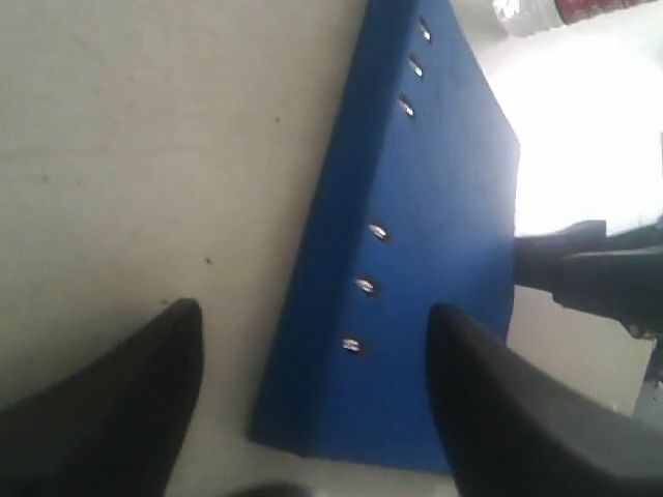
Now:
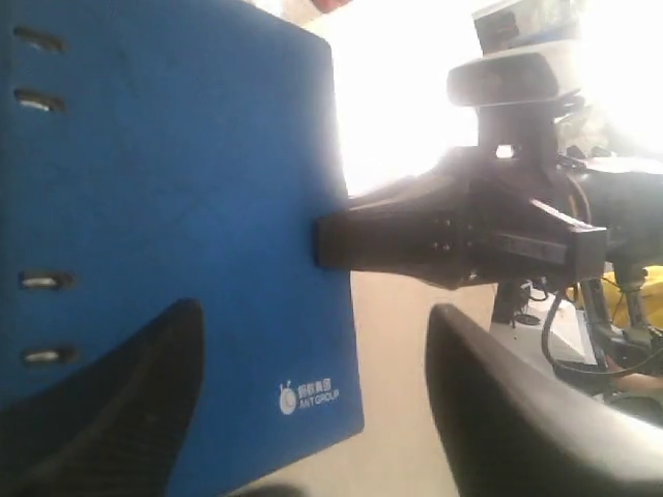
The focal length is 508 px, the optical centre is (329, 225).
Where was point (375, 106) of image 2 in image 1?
[582, 120]
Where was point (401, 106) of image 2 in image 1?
[605, 123]
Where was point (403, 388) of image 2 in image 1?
hidden
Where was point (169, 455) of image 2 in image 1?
on the gripper
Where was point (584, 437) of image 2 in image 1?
on the gripper
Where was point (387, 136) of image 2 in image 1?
[589, 154]
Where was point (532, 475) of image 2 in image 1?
on the gripper
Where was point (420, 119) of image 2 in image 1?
[620, 141]
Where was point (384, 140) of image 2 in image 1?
[585, 158]
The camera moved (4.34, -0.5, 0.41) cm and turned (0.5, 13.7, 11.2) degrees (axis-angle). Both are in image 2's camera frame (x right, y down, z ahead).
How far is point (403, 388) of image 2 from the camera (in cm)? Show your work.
Match in image 1: hidden, so can't triangulate
Depth ≈ 37.2 cm
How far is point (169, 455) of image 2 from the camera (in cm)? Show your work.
Match in image 1: it moves with the camera, so can't triangulate
Depth ≈ 9.9 cm
